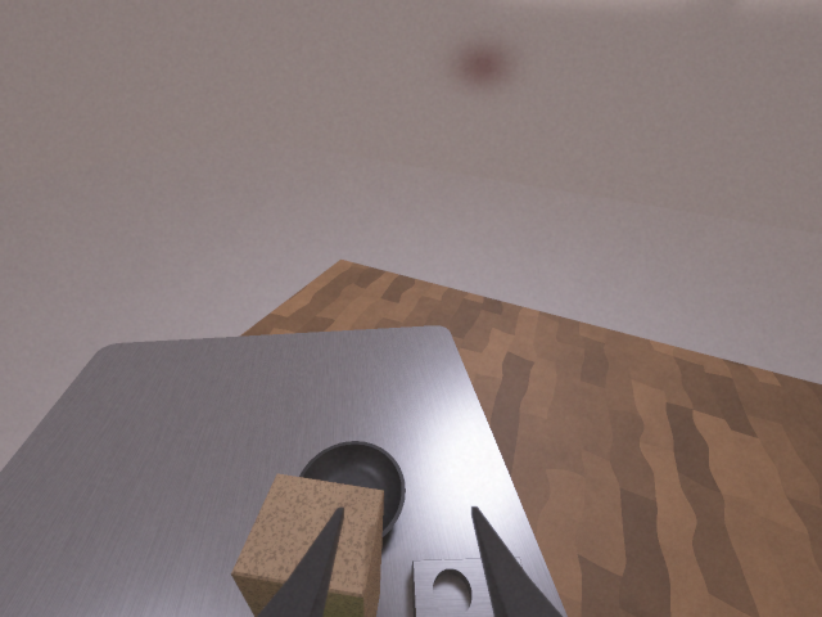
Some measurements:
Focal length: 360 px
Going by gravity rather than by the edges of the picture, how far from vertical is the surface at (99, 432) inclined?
about 90 degrees

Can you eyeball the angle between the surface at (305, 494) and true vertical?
about 90 degrees

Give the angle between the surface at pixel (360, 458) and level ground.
about 44 degrees

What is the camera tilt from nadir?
about 55 degrees

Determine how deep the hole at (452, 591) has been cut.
about 0.9cm

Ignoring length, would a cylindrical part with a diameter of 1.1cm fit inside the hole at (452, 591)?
yes

